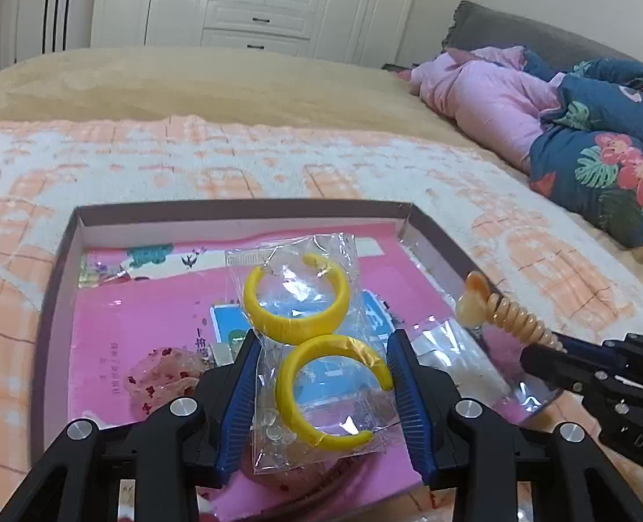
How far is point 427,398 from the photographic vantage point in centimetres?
8.2

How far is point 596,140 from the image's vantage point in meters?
0.557

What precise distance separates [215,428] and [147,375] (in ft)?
0.335

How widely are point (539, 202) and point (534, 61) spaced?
3.804ft

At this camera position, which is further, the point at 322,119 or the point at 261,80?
the point at 261,80

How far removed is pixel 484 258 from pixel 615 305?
22.6 cm

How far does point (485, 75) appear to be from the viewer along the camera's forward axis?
2.625 ft

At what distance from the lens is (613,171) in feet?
1.686

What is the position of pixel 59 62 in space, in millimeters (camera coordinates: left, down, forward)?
(852, -637, 791)

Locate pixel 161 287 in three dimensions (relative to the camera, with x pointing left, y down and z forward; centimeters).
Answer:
(11.1, 1.8, 23.0)

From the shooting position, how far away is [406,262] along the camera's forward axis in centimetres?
32.5

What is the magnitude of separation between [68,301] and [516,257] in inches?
17.08

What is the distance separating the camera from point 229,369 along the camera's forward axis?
0.096 meters

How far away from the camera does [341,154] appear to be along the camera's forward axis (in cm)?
48.6

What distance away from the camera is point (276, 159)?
41.7 cm

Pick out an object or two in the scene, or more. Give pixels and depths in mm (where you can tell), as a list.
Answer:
- pink floor (133, 332): 196 mm
- clear plastic bag (311, 349)
- coil (505, 312): 175 mm

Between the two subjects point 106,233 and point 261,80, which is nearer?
point 106,233

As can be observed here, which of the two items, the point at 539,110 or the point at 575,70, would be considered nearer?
the point at 539,110
